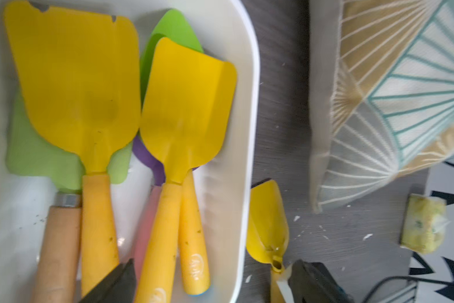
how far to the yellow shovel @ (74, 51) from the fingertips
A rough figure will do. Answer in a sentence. The yellow shovel @ (74, 51) is 15 cm away.
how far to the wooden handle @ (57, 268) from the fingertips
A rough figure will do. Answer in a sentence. The wooden handle @ (57, 268) is 10 cm away.
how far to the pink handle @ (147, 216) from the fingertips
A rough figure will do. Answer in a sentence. The pink handle @ (147, 216) is 8 cm away.
